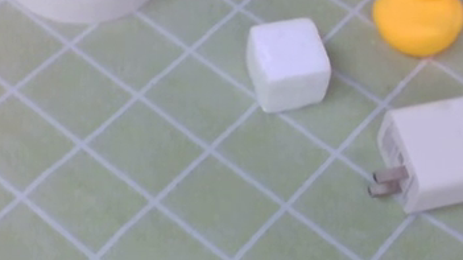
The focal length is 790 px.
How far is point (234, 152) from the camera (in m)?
0.399
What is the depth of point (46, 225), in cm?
37.6
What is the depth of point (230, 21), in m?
0.437
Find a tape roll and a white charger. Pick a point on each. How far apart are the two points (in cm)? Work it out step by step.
Tape roll: pixel (96, 4), depth ≈ 42.2 cm
White charger: pixel (451, 151), depth ≈ 36.9 cm
Gap across the image ≈ 19.1 cm
Depth gap = 42.2 - 36.9 = 5.3 cm
Total distance = √(gap across the image² + depth gap²) = √(19.1² + 5.3²) = 19.8 cm
